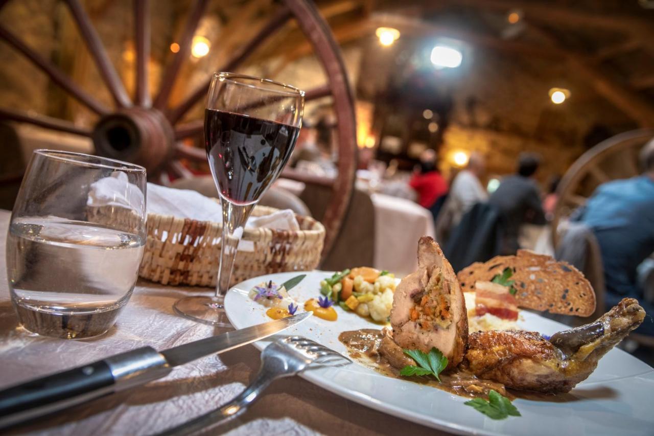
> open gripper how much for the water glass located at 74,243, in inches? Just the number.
3.0
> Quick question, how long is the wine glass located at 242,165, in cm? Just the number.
17.3
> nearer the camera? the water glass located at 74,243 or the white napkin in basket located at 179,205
water glass
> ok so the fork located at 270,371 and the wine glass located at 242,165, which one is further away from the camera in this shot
wine glass
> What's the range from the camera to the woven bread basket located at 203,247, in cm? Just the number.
48.6
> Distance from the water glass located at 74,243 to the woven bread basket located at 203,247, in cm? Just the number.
14.6
